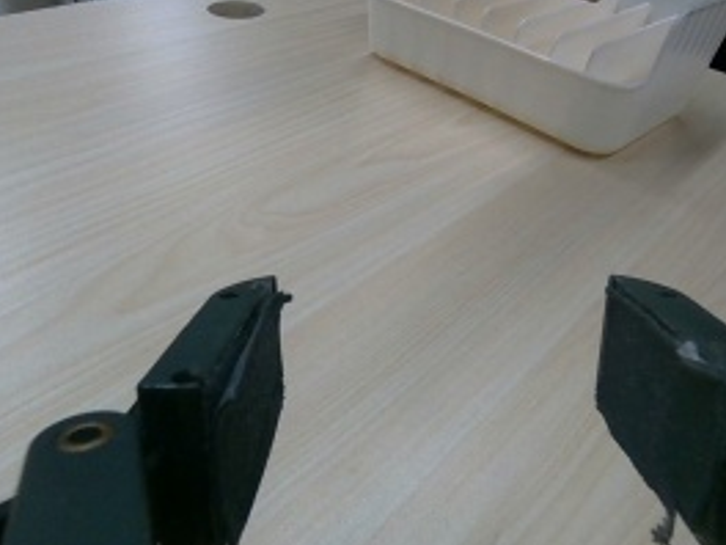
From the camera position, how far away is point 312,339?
0.240 m

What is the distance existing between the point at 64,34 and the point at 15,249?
10.20 inches

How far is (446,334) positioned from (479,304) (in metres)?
0.025

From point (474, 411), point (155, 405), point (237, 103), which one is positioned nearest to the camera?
point (155, 405)

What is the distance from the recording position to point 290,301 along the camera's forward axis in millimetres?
255

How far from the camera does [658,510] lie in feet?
0.628

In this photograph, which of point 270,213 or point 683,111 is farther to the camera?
point 683,111

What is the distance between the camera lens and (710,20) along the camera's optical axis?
13.49 inches

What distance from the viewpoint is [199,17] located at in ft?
1.661

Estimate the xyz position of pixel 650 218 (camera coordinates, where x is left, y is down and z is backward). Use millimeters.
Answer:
(-160, -30, -322)

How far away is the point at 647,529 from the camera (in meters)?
0.186

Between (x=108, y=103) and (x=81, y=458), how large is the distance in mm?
361

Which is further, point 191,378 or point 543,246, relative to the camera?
point 543,246

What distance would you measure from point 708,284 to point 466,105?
0.669ft

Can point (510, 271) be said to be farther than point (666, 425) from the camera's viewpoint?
Yes

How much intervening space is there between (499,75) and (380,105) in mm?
80

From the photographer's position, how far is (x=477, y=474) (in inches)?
7.81

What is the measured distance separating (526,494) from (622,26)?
332 millimetres

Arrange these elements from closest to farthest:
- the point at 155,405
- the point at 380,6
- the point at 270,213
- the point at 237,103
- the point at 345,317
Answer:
the point at 155,405 < the point at 345,317 < the point at 270,213 < the point at 237,103 < the point at 380,6

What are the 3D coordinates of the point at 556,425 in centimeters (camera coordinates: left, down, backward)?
(-7.1, 5.6, -21.5)

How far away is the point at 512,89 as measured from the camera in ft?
1.236

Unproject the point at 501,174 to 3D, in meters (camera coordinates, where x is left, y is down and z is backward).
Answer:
(-0.082, -0.057, -0.347)

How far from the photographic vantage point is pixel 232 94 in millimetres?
399
